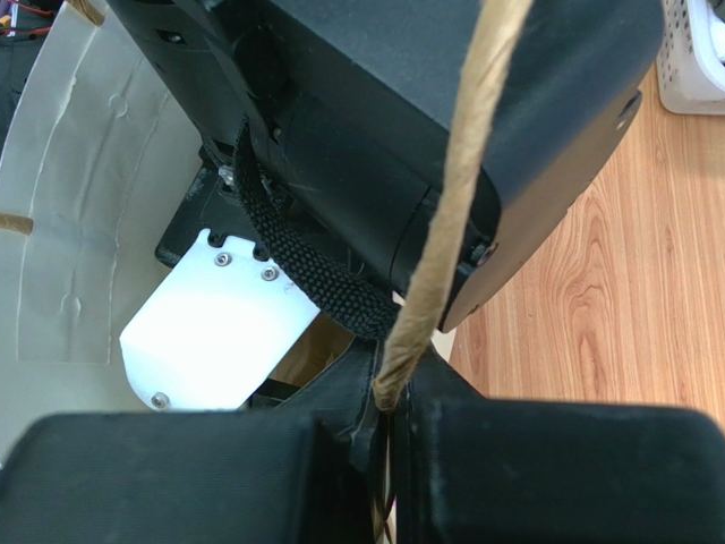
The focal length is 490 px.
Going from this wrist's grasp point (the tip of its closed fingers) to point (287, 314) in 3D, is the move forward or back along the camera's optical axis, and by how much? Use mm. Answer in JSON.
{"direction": "forward", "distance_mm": 26}

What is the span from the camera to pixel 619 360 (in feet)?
1.30

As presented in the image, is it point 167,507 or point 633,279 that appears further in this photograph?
point 633,279

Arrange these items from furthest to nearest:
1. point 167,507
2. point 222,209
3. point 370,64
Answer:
point 222,209, point 370,64, point 167,507

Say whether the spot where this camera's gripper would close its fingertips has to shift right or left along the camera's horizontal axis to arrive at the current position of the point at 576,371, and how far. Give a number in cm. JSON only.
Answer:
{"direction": "right", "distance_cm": 17.0}

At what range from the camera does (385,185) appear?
8.2cm

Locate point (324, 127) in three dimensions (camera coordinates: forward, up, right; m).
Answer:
(0.086, 0.025, -0.007)

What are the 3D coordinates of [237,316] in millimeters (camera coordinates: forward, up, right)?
(174, -16, -44)

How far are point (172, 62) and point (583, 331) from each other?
382mm

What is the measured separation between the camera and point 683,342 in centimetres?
40.1

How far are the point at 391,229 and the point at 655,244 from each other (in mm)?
416

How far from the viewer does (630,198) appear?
421mm

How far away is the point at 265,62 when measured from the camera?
0.08 m

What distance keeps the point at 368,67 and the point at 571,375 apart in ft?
1.28

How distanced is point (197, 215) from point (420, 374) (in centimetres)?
14.9

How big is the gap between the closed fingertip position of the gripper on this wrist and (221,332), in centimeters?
6.1

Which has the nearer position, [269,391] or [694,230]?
[269,391]

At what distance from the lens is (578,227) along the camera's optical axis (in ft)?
1.36

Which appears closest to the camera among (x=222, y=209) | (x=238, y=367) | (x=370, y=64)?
(x=370, y=64)

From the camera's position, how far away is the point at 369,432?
0.07 meters

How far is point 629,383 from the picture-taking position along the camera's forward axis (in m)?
0.40

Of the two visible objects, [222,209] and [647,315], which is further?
[647,315]

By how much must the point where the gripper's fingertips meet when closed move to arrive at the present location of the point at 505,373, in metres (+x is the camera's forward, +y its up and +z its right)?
(0.246, -0.067, 0.110)

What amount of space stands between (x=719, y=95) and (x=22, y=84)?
55.3cm

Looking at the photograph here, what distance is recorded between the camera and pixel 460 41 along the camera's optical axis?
0.06 metres

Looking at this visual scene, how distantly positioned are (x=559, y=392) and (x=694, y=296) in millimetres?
151

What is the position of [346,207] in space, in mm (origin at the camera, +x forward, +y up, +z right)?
(90, 12, -3)
